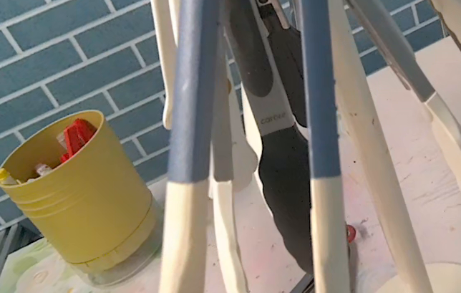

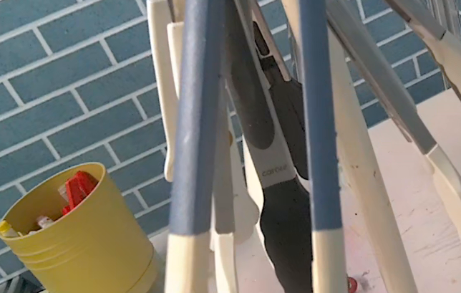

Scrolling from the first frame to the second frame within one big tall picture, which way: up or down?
Up.

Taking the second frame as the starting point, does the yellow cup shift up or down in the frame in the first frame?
Up.

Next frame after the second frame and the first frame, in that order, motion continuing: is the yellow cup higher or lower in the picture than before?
Higher.

